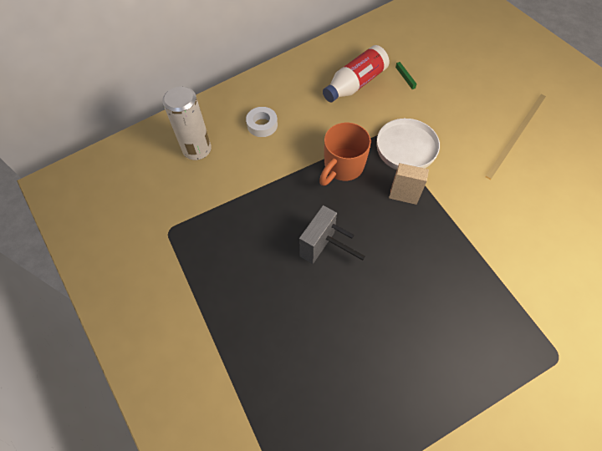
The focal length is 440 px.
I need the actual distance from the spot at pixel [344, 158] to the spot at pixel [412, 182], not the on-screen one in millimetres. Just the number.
115
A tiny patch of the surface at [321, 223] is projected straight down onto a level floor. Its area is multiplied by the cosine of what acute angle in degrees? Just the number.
0
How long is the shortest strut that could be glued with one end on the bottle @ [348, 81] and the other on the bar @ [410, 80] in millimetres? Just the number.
27
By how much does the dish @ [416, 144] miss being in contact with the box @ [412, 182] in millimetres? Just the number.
36
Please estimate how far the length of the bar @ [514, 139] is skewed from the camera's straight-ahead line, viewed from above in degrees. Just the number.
38
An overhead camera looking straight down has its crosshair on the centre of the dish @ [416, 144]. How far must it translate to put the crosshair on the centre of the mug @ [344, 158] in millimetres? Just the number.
121
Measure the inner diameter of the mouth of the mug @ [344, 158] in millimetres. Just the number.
74
